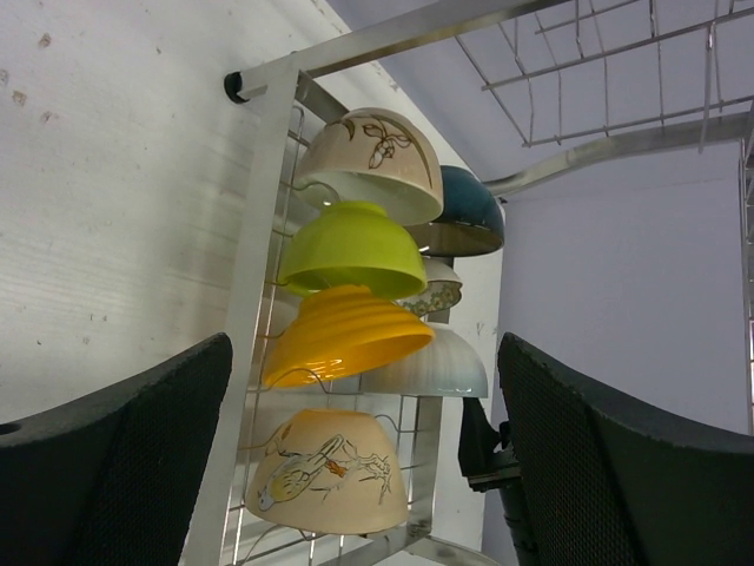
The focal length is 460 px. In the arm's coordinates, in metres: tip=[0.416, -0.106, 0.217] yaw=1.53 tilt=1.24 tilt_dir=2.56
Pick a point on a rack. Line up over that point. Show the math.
Rack: pixel (220, 533)
Where the gripper would land: (64, 348)
Gap right in the picture ≈ 0.051 m
Gap up in the picture ≈ -0.101 m
Picture right, in the arm's axes = (cos(yaw), sin(yaw)) = (cos(1.53), sin(1.53)) = (0.041, 0.999)
Picture up, in the arm's axes = (-sin(yaw), cos(yaw)) = (-0.999, 0.041)
Move = gap right × picture right + gap up × picture up = 0.051 × (0.041, 0.999) + (-0.101) × (-0.999, 0.041) = (0.103, 0.047) m
New position = tip + move = (0.416, -0.106) + (0.103, 0.047) = (0.519, -0.059) m
Distance to move = √(0.103² + 0.047²) = 0.113 m
Lined up already (within 0.02 m)? 0.113 ≥ 0.02, so no
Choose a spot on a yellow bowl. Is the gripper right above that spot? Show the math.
Yellow bowl: pixel (346, 333)
Where the gripper would land: (64, 348)
Gap right in the picture ≈ 0.105 m
Gap up in the picture ≈ 0.009 m
Picture right, in the arm's axes = (cos(yaw), sin(yaw)) = (cos(1.53), sin(1.53)) = (0.041, 0.999)
Picture up, in the arm's axes = (-sin(yaw), cos(yaw)) = (-0.999, 0.041)
Move = gap right × picture right + gap up × picture up = 0.105 × (0.041, 0.999) + 0.009 × (-0.999, 0.041) = (-0.005, 0.105) m
New position = tip + move = (0.416, -0.106) + (-0.005, 0.105) = (0.411, -0.001) m
Distance to move = √((-0.005)² + 0.105²) = 0.105 m
Lined up (within 0.02 m)? 0.105 ≥ 0.02, so no
